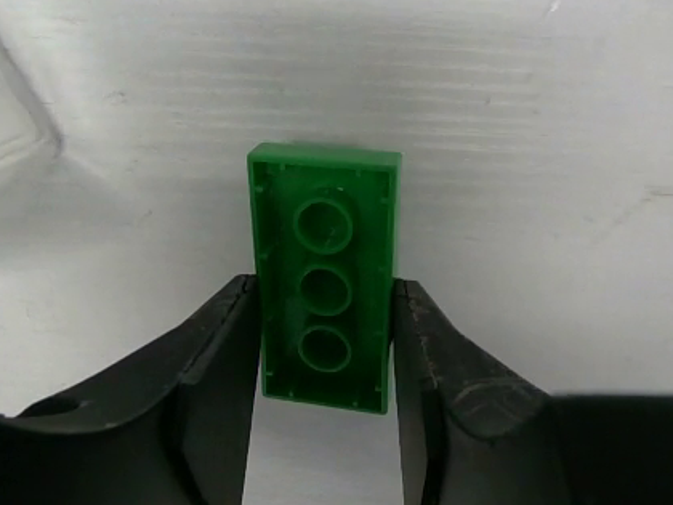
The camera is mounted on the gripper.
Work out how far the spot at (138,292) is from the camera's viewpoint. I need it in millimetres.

183 mm

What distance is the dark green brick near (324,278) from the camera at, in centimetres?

14.3 cm

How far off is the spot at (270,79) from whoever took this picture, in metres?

0.156 m

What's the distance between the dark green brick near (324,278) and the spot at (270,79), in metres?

0.052 m

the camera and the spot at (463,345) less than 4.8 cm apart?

no

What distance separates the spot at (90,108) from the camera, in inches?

6.3 in

